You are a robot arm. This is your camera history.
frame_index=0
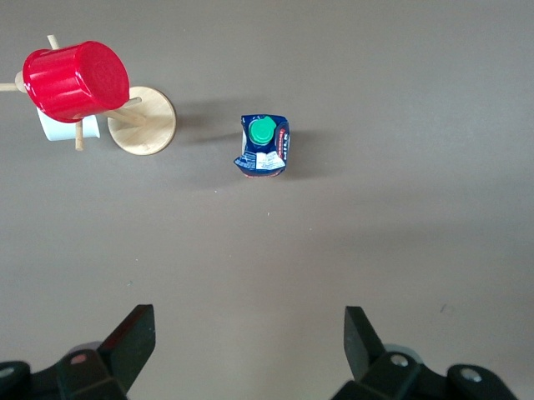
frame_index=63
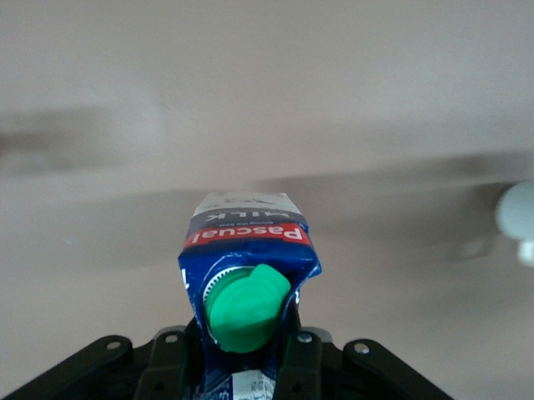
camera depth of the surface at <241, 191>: 423 millimeters.
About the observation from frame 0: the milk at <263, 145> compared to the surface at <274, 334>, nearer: The milk at <263, 145>.
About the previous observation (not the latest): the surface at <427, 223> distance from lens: 617 millimeters.
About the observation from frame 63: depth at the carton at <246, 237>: 142 millimeters.
